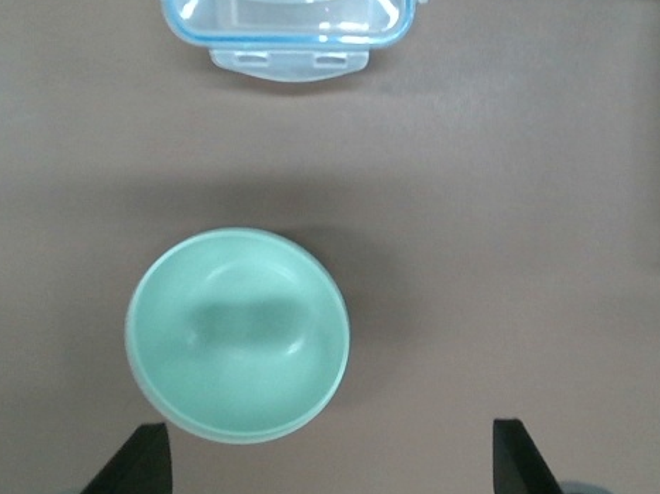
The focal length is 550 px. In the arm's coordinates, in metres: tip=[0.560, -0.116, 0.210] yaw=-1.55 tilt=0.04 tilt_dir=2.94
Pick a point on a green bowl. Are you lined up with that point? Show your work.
Green bowl: at (238, 321)
Spot straight below the gripper: (352, 271)
Offset right in the image ~ -0.078 m
Offset up in the image ~ -0.032 m
Image right, in the arm's axes = (cos(yaw), sin(yaw)) = (cos(-1.55), sin(-1.55)) = (0.021, -1.000)
Image up, in the arm's axes = (-sin(yaw), cos(yaw)) = (1.000, 0.021)
Move = offset right * image right + offset up * image up = -0.078 * (0.021, -1.000) + (-0.032) * (1.000, 0.021) = (-0.034, 0.077) m
Target = tip + move = (0.560, -0.116) + (-0.034, 0.077) = (0.526, -0.039) m
Length of the move = sqrt((-0.034)**2 + 0.077**2) = 0.084 m
Lined up (within 0.02 m)? 0.084 >= 0.02, so no
